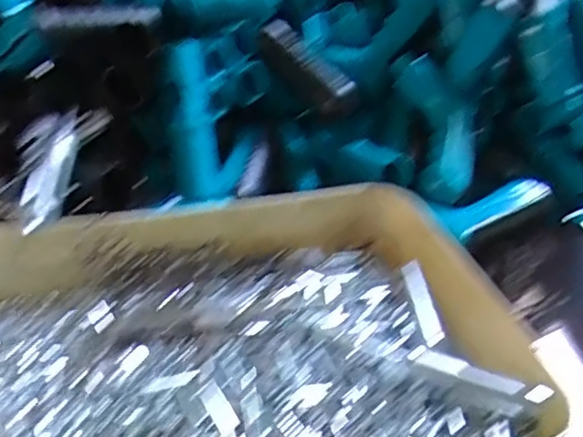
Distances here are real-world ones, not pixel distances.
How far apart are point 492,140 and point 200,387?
38.7cm

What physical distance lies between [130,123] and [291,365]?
0.216 meters

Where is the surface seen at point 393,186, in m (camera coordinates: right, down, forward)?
(0.074, -0.023, 0.457)

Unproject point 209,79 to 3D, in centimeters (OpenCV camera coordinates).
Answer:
(-6.3, -10.7, 48.3)

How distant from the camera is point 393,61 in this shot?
1.807 ft

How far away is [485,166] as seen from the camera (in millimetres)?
594

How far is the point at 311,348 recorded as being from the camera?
1.182 ft

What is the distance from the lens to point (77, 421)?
305 millimetres

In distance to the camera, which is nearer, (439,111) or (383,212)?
(383,212)

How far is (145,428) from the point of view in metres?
0.306

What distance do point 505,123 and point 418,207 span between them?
17.9 cm

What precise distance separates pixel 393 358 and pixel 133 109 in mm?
248

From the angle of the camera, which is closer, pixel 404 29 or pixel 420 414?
pixel 420 414

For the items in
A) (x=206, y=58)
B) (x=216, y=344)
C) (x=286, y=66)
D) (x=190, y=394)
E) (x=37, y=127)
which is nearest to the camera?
(x=190, y=394)

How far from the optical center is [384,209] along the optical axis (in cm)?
45.8

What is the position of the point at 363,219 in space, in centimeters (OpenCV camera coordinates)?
(5.3, 0.1, 45.9)

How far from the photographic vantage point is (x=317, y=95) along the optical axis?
52.6cm

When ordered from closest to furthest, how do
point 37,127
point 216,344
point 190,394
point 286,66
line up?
point 190,394
point 216,344
point 37,127
point 286,66

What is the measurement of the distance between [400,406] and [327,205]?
6.28 inches

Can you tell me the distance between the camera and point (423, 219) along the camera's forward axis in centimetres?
44.3

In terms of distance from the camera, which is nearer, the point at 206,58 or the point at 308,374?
the point at 308,374

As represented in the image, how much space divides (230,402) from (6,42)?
11.41 inches

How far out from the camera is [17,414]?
30.4 centimetres
